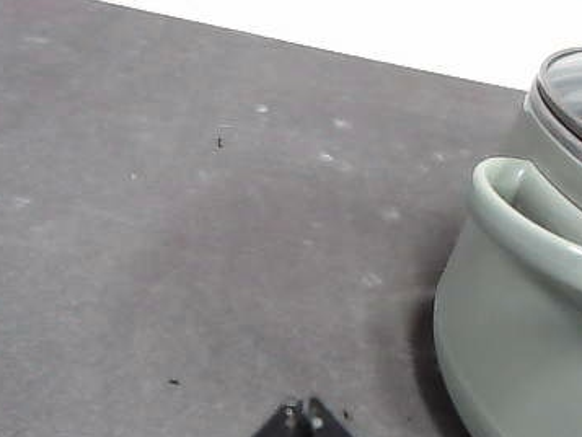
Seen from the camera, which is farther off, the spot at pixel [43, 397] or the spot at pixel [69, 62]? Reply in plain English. The spot at pixel [69, 62] sits farther back.
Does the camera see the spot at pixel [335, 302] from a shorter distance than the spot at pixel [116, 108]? Yep.
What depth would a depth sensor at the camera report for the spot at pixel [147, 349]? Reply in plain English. About 31.1 cm from the camera.
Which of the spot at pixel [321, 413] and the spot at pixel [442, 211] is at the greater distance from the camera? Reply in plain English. The spot at pixel [442, 211].
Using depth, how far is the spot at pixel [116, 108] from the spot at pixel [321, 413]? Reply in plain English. About 42.9 cm.
